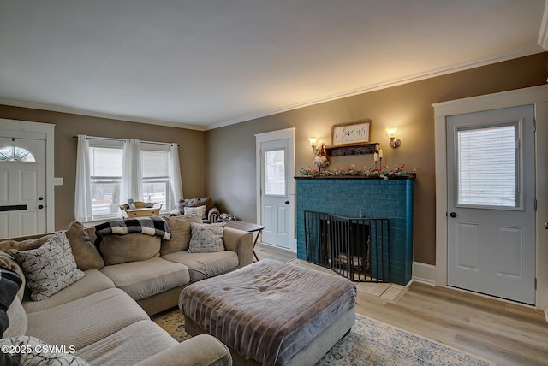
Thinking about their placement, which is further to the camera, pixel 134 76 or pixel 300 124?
pixel 300 124

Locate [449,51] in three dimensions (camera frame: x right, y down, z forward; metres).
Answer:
(1.80, -1.35, 2.69)

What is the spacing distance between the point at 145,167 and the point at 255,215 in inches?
103

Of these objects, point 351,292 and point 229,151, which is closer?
point 351,292

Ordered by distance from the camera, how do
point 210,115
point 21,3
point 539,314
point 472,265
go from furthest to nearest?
1. point 210,115
2. point 472,265
3. point 539,314
4. point 21,3

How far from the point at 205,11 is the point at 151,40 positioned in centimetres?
73

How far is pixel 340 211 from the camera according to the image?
3703 millimetres

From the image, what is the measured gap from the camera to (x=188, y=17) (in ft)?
6.82

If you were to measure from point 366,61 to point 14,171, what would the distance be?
5478mm

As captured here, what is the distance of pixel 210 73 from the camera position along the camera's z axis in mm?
3188

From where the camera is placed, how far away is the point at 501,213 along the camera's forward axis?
2809mm

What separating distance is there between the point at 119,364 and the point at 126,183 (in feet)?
15.4

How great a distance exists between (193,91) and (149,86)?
0.59m

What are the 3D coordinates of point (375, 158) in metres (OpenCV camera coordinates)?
(1.40, -0.34, 3.61)

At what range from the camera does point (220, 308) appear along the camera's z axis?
5.91 feet

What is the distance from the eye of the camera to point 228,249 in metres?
3.29

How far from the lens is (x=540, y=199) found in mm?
2584

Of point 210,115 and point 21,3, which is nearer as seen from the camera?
point 21,3

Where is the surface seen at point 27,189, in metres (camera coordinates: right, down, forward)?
(-4.06, 0.11, 4.31)

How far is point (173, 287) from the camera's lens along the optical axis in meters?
2.56

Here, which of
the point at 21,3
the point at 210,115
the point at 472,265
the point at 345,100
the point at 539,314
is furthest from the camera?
the point at 210,115

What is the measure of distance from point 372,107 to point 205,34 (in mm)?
2433

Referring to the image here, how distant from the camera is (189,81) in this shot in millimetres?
3457
